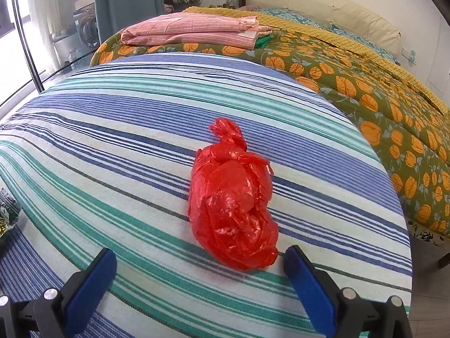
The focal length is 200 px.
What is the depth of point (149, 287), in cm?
10.2
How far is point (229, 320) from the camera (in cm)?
9.1
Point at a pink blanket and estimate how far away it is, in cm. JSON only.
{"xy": [183, 27], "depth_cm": 33.7}
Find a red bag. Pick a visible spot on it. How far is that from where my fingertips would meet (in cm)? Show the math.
Where the fingertips would meet: at (200, 252), depth ≈ 12.9 cm
Red bag: at (231, 184), depth ≈ 9.8 cm
Ahead = object depth - fingertip depth = 9.8 - 12.9 = -3.1 cm
Right of the fingertips ≈ 1.5 cm
Down from the fingertips ≈ -4.3 cm
Distance = √(ahead² + right² + down²) = √((-3.1)² + 1.5² + (-4.3)²) = 5.5 cm
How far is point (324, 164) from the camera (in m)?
0.15
